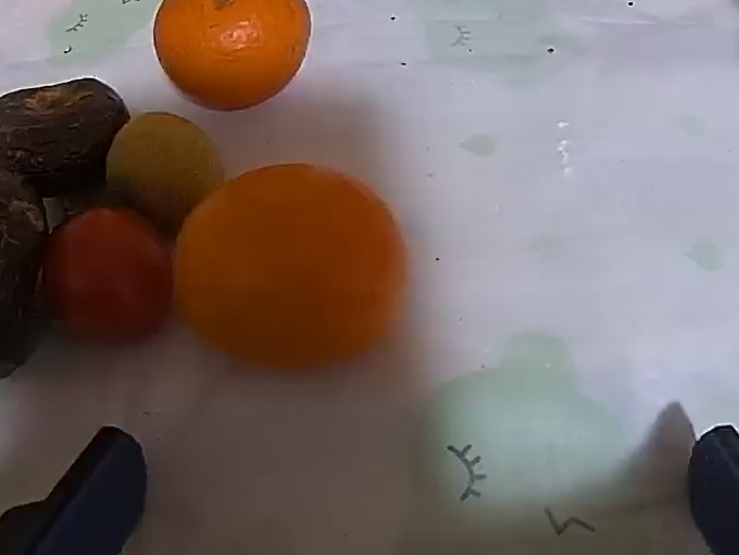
Suppose the right side of the image were blacked out. Would the dull-yellow round fruit at pixel (161, 167) be hidden?
No
Reading the scene left to right like a line of text, which comes first, the dull-yellow round fruit at pixel (161, 167) or the large orange at pixel (288, 259)?
The dull-yellow round fruit
Horizontally in the camera view, the space between the red tomato-like fruit at pixel (107, 264) and the large orange at pixel (288, 259) lies on which side of the red tomato-like fruit at pixel (107, 264), left or right?
Right
Using top-left origin pixel coordinates, which of the dull-yellow round fruit at pixel (161, 167) or the large orange at pixel (288, 259) has the minimum vertical coordinate?
The dull-yellow round fruit
